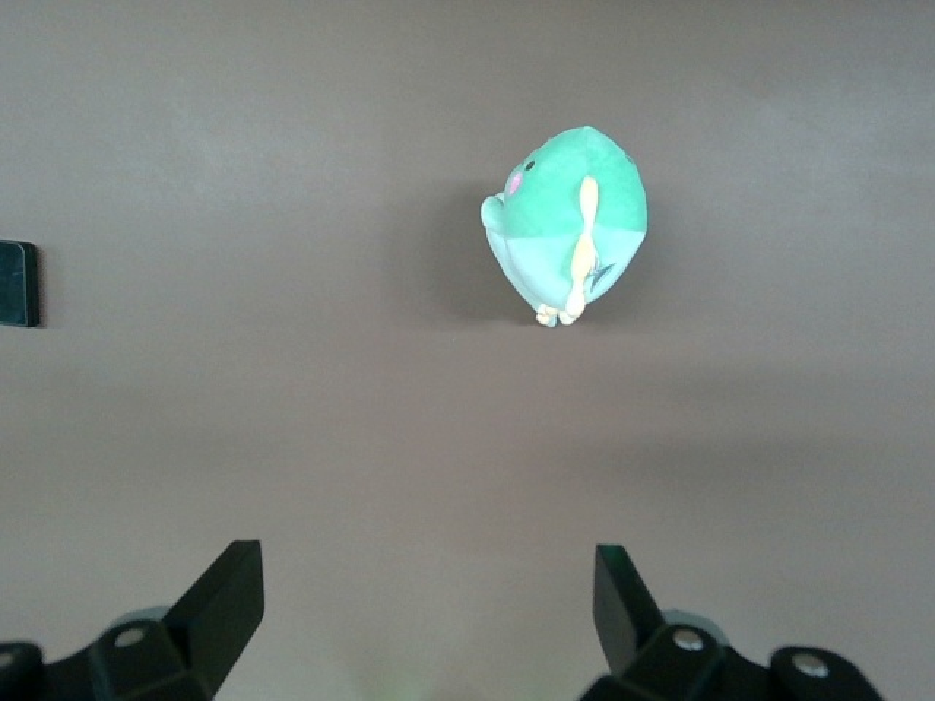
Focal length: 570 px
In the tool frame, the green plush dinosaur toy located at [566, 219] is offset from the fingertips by 0.078 m to the right, 0.124 m up and 0.236 m forward.
